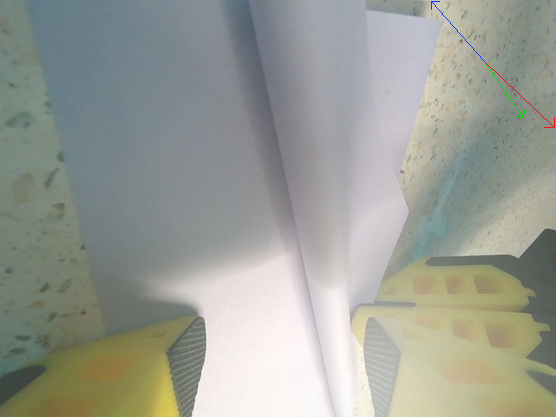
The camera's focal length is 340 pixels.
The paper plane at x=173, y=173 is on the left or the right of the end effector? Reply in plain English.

With the gripper as reference, the paper plane at x=173, y=173 sits to the left.

